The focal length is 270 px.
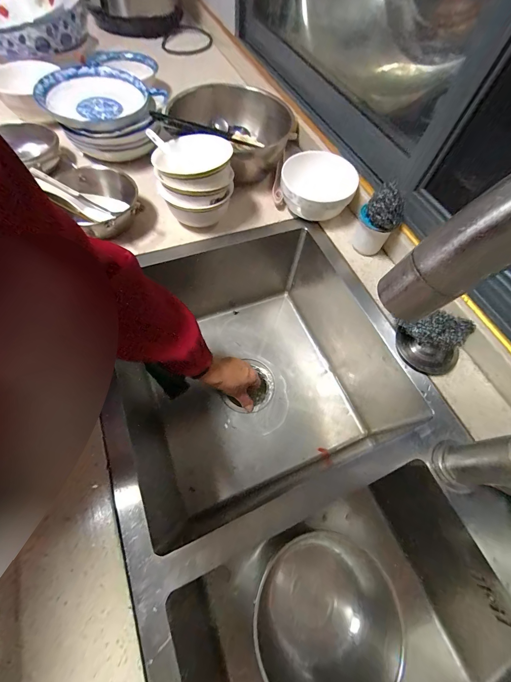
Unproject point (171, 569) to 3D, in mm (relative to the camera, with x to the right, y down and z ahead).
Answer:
(-82, 223, 268)

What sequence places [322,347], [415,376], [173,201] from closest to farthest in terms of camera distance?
[415,376] → [173,201] → [322,347]

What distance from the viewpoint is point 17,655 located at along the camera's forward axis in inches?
8.77

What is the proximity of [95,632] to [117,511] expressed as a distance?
8.8 centimetres

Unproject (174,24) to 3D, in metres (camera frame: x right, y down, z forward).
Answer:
(-0.247, -0.963, 0.837)

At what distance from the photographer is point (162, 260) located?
44.0 cm

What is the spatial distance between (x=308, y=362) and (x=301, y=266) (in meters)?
0.195

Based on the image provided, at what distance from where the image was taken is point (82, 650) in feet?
0.757

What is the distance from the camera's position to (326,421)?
1.715 feet

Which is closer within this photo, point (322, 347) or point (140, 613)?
point (140, 613)

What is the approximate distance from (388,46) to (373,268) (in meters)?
0.646

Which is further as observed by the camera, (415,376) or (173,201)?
(173,201)

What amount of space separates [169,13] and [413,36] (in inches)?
27.30

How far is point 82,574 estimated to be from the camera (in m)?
0.253

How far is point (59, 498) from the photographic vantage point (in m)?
0.275

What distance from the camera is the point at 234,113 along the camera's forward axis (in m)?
0.561

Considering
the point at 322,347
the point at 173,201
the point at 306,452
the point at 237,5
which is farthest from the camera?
the point at 237,5

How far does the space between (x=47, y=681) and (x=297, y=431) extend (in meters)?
0.395

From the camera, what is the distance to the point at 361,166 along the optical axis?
1.703 feet

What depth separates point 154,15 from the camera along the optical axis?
811 millimetres

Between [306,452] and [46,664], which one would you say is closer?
[46,664]

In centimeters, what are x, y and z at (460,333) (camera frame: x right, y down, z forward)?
(26.9, -0.9, 36.0)

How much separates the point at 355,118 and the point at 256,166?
7.68 inches
